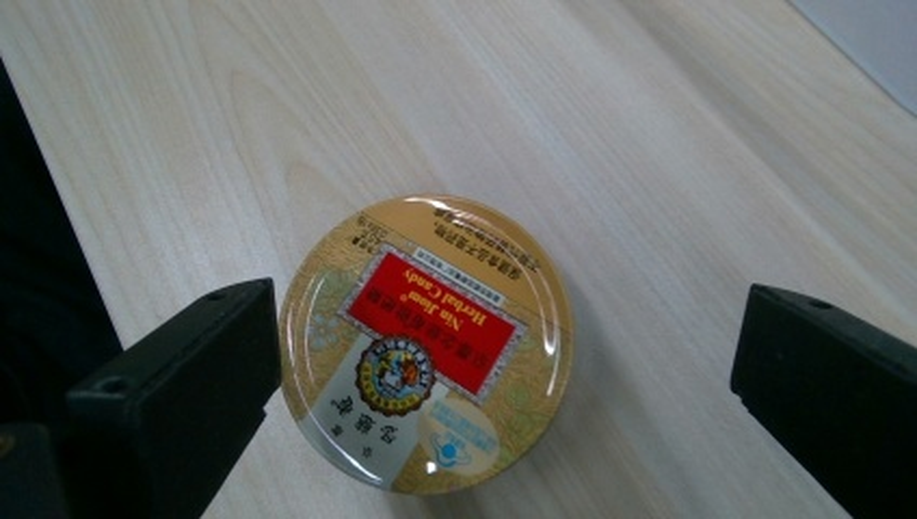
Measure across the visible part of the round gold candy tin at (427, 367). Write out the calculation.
Actual size ≈ 6.8 cm
Edge pixels: (427, 197), (427, 491)
Apparent size = 491 − 197 = 294 px
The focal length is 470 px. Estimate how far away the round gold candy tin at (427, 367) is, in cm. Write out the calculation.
Distance = focal length × actual size / apparent size = 470 × 6.8 / 294 = 10.9 cm
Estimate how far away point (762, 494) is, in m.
0.117
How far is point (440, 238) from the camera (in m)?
0.115
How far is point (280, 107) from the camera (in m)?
0.156
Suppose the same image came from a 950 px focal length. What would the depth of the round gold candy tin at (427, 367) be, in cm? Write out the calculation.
Distance = focal length × actual size / apparent size = 950 × 6.8 / 294 = 22.0 cm
